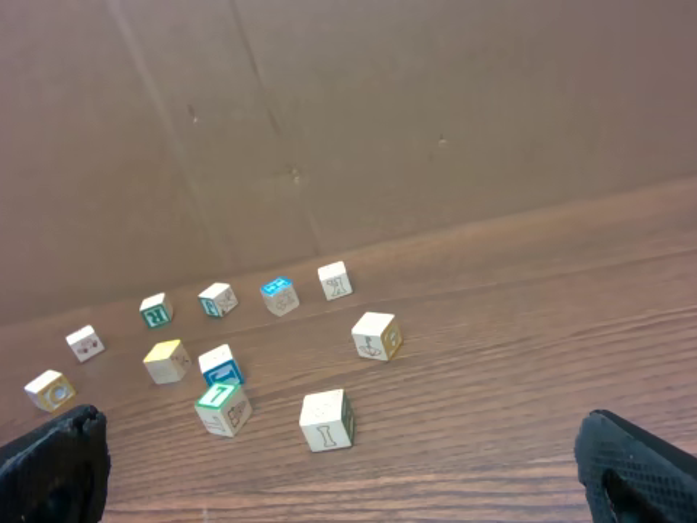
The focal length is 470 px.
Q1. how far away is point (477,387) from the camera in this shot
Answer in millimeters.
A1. roughly 351 mm

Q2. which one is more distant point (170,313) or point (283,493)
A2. point (170,313)

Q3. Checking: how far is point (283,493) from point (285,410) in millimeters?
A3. roughly 82 mm

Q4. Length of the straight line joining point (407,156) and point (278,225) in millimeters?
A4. roughly 202 mm

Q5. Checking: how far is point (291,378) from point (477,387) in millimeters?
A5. roughly 167 mm

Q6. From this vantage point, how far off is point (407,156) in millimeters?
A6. roughly 588 mm

